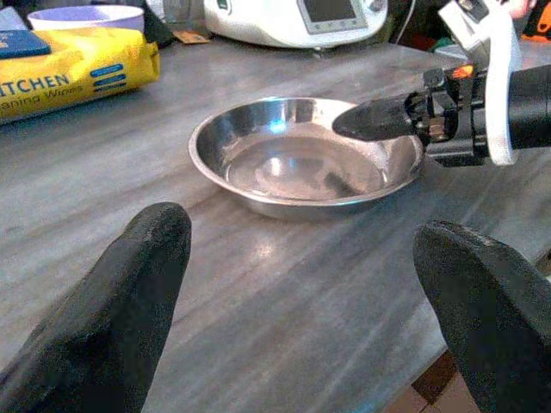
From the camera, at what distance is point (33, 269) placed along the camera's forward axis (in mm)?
188

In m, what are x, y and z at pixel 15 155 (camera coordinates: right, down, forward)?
(-0.213, -0.043, 0.286)

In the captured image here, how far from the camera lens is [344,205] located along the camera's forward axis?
186 millimetres

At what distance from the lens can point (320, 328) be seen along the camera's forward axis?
159 millimetres

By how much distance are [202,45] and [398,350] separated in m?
0.566

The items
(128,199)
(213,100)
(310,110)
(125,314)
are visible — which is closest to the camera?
(125,314)

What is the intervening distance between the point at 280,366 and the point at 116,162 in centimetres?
21.0

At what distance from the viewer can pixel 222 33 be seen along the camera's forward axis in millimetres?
583

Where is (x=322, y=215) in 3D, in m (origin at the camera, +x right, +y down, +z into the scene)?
(0.026, 0.005, 0.202)

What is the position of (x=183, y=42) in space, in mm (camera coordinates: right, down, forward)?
(-155, -274, 582)

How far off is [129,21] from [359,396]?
500 millimetres

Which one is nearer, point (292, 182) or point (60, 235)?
point (60, 235)

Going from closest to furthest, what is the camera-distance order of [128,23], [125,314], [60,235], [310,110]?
1. [125,314]
2. [60,235]
3. [310,110]
4. [128,23]

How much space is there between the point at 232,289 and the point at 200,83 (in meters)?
0.322

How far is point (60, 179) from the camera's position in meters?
0.259

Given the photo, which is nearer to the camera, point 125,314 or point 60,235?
point 125,314

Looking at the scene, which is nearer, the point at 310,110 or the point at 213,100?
the point at 310,110

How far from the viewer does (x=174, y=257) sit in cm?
8.8

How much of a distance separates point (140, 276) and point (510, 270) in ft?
0.235

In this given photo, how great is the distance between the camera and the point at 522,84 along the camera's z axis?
0.608 feet

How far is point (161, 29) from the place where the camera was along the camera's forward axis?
1.852 ft

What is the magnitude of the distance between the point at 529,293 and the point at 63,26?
1.626 feet

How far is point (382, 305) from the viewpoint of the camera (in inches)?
6.63
